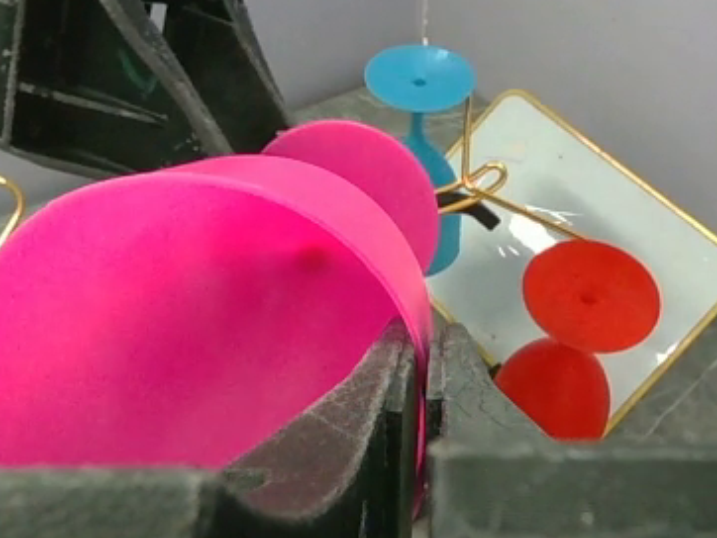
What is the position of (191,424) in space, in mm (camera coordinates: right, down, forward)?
(-37, 35, 182)

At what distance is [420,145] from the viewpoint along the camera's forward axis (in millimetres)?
566

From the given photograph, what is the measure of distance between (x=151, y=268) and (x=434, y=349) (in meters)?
0.076

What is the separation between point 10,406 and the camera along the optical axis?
0.158m

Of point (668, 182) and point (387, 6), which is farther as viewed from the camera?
point (387, 6)

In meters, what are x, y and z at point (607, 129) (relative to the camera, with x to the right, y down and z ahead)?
(0.259, -0.146, 0.783)

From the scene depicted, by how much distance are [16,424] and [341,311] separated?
0.230 ft

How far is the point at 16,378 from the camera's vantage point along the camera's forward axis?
0.519 ft

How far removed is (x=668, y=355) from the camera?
61.0 centimetres

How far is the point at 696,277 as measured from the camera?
61.4 cm

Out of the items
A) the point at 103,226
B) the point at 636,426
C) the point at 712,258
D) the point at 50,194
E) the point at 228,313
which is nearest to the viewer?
the point at 103,226

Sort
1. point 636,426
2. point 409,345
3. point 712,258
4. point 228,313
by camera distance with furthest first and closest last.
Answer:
point 636,426 > point 712,258 > point 228,313 > point 409,345

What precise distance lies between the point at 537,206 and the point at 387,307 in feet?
1.808

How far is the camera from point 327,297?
0.619 feet

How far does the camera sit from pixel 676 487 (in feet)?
0.109

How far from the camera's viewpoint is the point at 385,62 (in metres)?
0.537

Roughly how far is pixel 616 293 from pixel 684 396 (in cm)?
32.9

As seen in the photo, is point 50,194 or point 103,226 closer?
point 103,226

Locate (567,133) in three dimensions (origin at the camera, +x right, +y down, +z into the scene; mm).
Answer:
(196, -127, 709)

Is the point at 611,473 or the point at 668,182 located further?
the point at 668,182

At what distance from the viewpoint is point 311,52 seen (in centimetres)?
96.3

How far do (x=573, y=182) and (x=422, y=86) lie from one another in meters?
0.229

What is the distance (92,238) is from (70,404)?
0.034 m
